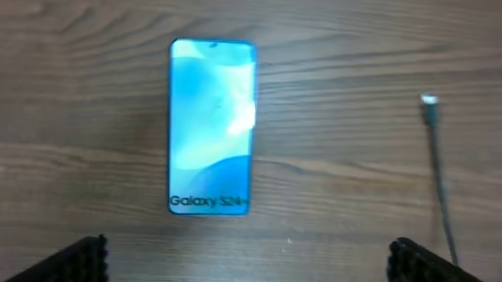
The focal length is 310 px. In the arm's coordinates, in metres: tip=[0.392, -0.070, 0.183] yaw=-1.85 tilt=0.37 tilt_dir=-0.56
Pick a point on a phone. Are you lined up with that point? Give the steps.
Phone: pixel (213, 64)
Spot straight below the gripper: (215, 163)
Error right in the image ≈ -0.002 m
Error up in the image ≈ 0.088 m
Image right, in the arm's axes = (cos(yaw), sin(yaw)) = (cos(-1.85), sin(-1.85)) = (-0.276, -0.961)
Image up, in the arm's axes = (-sin(yaw), cos(yaw)) = (0.961, -0.276)
Move = error right × image right + error up × image up = -0.002 × (-0.276, -0.961) + 0.088 × (0.961, -0.276) = (0.085, -0.022) m
Target = tip + move = (0.392, -0.070) + (0.085, -0.022) = (0.477, -0.092) m
Length of the move = √(0.085² + (-0.022)²) = 0.088 m
Lined up (within 0.02 m)? 0.088 ≥ 0.02, so no
